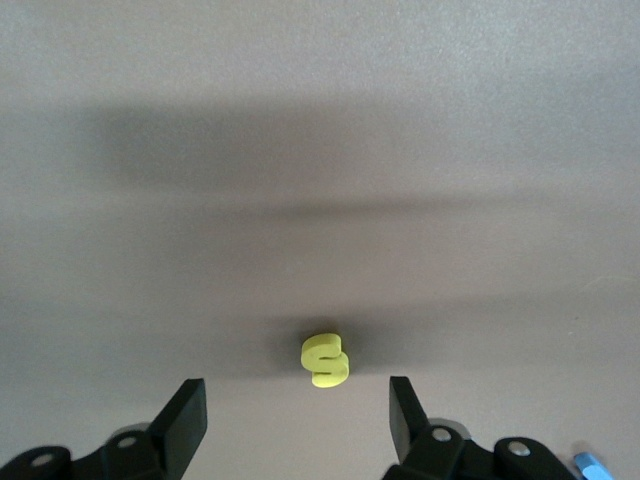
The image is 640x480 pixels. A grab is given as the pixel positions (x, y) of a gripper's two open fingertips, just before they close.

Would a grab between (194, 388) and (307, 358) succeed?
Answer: No

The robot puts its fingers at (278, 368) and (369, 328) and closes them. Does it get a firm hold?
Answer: Yes

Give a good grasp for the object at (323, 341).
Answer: [[287, 368], [367, 342]]

